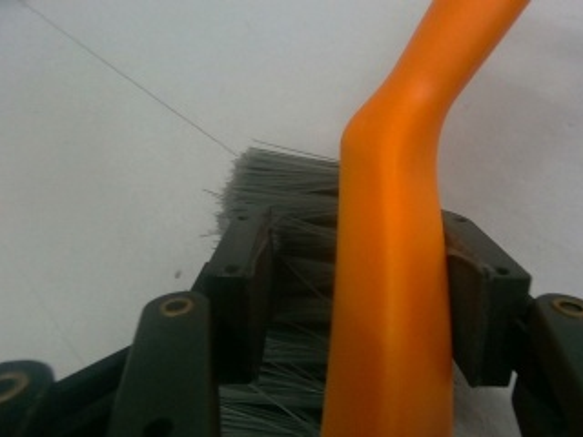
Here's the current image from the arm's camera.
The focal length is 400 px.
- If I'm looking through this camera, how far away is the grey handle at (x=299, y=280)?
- Not in this picture.
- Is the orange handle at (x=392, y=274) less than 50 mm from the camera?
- No.
